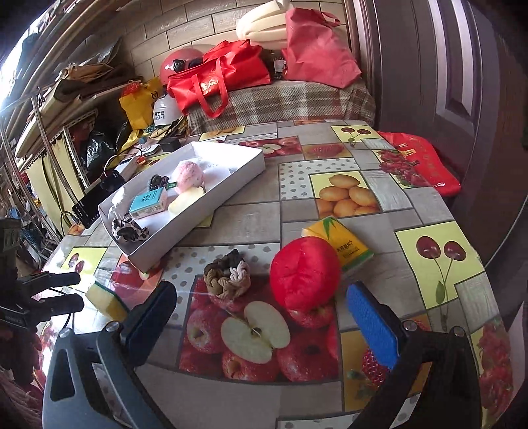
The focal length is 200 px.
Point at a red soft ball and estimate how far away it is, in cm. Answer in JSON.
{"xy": [305, 274], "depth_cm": 16.1}
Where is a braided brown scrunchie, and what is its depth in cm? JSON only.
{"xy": [228, 275], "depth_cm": 21.8}
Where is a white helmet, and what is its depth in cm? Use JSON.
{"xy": [164, 110], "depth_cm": 76.8}
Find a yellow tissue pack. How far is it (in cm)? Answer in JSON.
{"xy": [343, 242], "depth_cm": 20.8}
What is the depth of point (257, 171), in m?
0.378
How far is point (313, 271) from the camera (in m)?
0.157
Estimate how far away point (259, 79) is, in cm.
62.8
